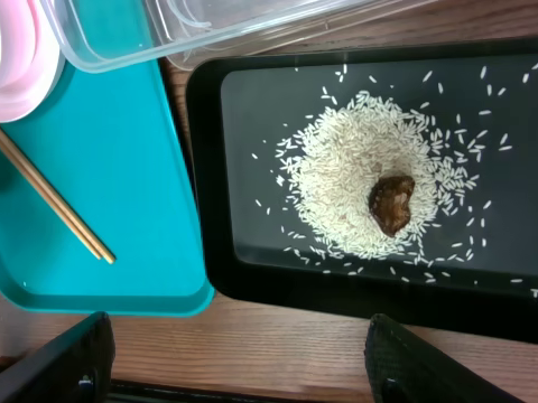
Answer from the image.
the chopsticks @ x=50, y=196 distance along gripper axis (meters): 0.265
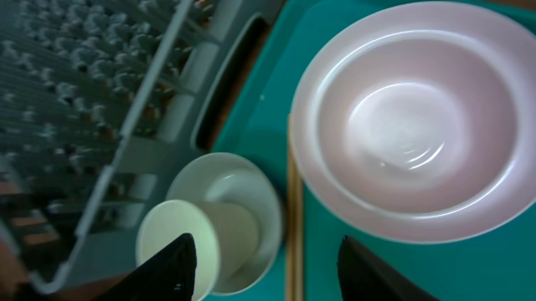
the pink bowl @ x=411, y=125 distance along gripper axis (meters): 0.140
